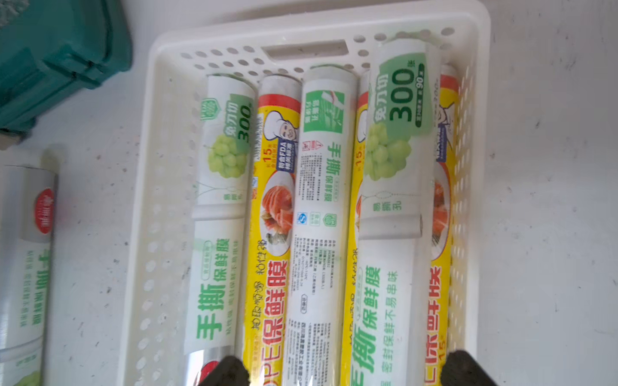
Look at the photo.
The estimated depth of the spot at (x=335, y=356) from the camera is two hundred nineteen millimetres.
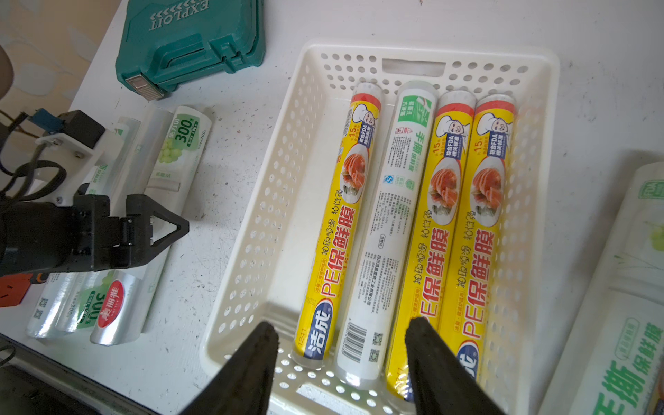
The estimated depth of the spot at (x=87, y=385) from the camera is three hundred twenty-seven millimetres.
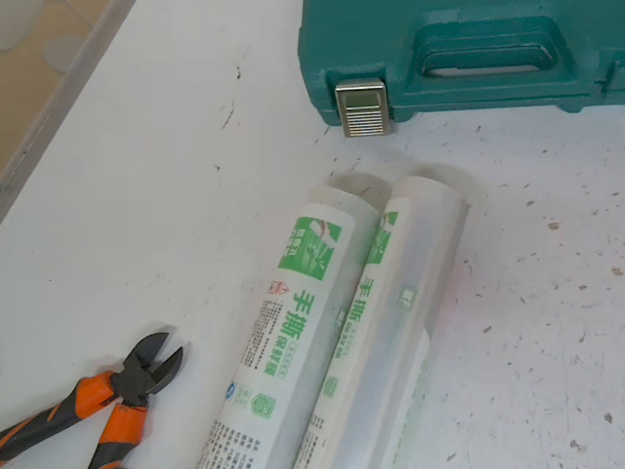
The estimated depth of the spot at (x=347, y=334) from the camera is two hundred fifty-nine millimetres.
